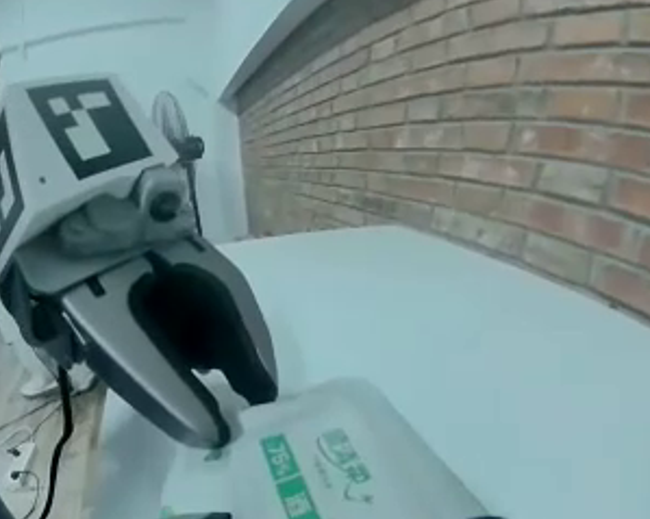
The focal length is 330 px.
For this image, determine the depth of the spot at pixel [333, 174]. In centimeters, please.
117.5 centimeters
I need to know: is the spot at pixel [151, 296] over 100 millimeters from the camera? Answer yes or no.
yes
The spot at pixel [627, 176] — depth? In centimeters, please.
35.5 centimeters
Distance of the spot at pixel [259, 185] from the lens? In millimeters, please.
2151 millimeters
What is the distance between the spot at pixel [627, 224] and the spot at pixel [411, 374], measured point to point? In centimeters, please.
38.1 centimeters
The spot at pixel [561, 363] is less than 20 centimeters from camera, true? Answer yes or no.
no
